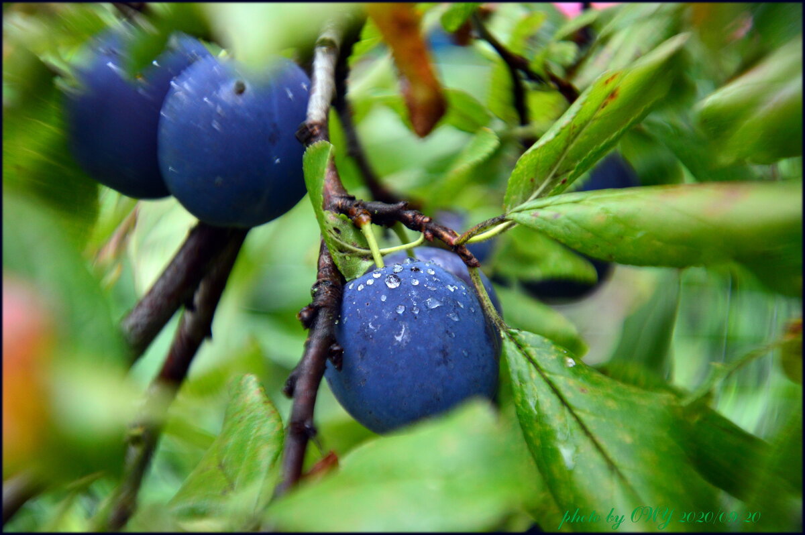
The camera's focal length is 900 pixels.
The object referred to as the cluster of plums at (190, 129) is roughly 55 millimeters long.
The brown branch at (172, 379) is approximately 6 millimeters in width.
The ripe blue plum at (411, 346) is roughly 34 millimeters across.
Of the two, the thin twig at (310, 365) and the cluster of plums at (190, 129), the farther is the cluster of plums.
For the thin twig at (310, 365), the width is 7 millimeters.
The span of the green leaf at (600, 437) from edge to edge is 30 millimeters.
